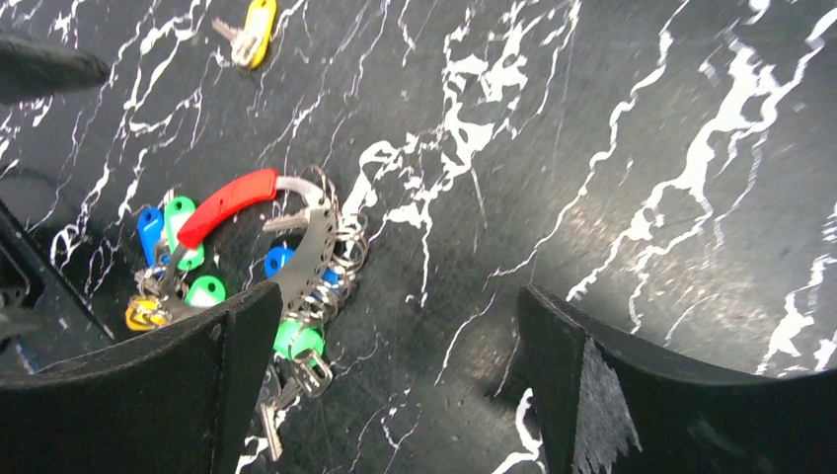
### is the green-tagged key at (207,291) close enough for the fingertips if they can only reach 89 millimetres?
Nope

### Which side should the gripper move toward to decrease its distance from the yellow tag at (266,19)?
Left

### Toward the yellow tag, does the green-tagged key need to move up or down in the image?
Up

